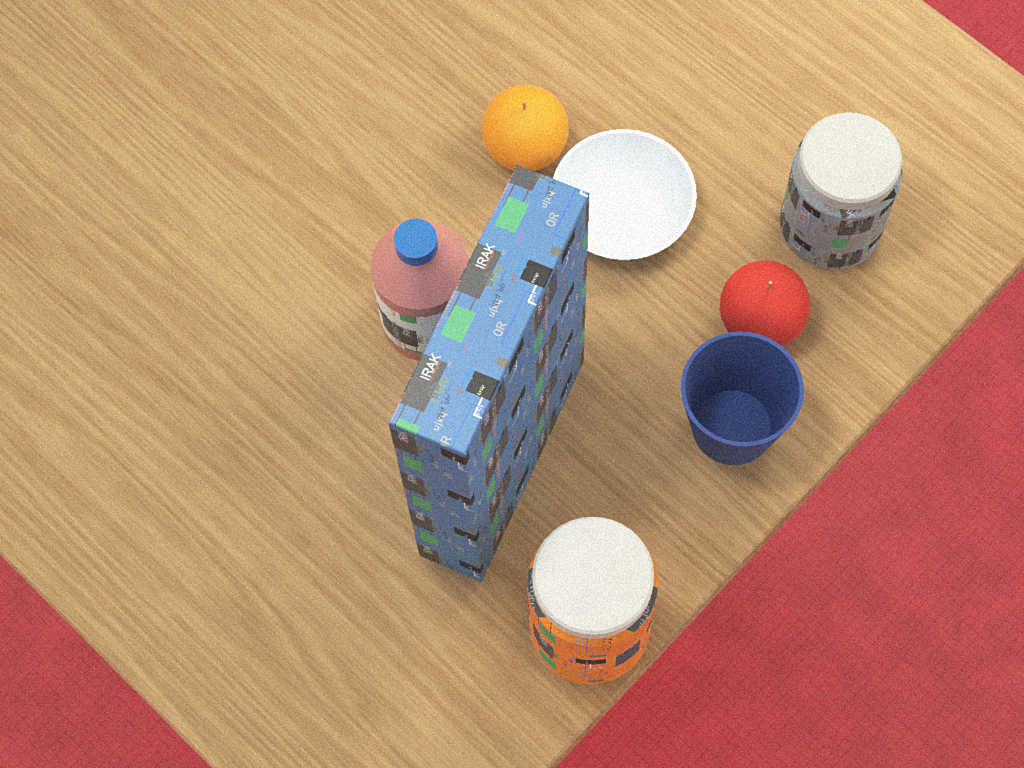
- From the camera, how far is the bowl at x=631, y=192? Answer in m. Return JSON.
- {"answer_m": 1.49}
- For this image, is the camera closer to the bottle at x=415, y=281 or not, when compared with the surface at x=817, y=507? Return JSON.
- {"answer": true}
- How much distance separates the camera from the jar at x=841, y=190? Answer in m. Return JSON.
- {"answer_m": 1.37}
- Estimate the camera's range to the surface at x=124, y=580. Answer in m. Return JSON.
- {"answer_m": 1.39}
- Tell me the distance between the camera and the surface at x=738, y=274. Answer in m. Return JSON.
- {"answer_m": 1.41}
- Which one is closer up, the surface at x=1000, y=679 or the surface at x=184, y=602? Return JSON.
- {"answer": "surface at x=184, y=602"}
- Please tell me whether the surface at x=267, y=294 or the surface at x=509, y=287 is farther from the camera. Return JSON.
- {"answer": "surface at x=267, y=294"}
- What distance is there between the surface at x=738, y=274 and the surface at x=817, y=507? Answer in m. Return JSON.
- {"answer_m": 0.95}
